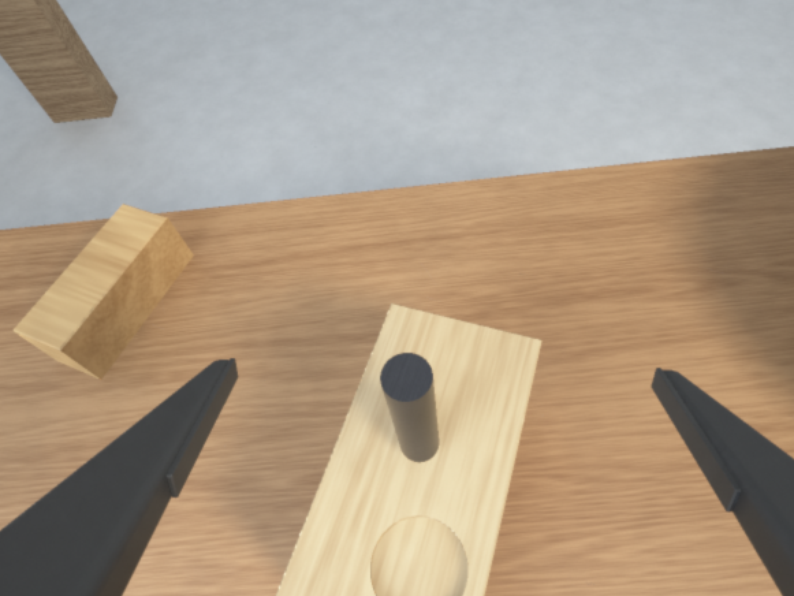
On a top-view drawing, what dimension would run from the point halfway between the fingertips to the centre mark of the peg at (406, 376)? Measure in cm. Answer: approx. 1.5 cm
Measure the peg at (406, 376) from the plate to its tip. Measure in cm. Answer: approx. 5.7 cm
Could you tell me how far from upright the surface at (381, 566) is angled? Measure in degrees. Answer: approx. 90°
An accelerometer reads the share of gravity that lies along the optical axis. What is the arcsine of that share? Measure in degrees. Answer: approx. 58°
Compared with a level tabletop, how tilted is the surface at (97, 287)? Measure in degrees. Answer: approx. 1°
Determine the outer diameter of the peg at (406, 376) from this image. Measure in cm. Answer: approx. 1.4 cm
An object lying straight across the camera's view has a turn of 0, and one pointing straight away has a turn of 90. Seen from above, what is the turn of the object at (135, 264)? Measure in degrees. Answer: approx. 67°
